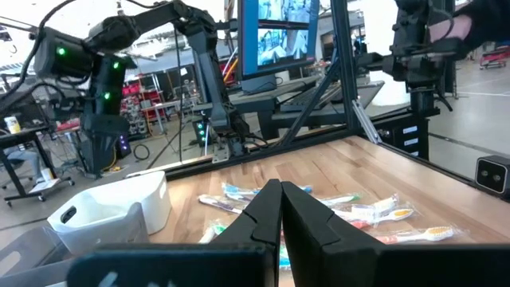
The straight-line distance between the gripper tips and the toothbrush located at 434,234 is 31cm.
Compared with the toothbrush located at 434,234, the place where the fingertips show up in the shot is higher.
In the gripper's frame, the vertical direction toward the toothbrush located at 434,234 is down.
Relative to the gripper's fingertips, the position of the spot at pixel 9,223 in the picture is lower.
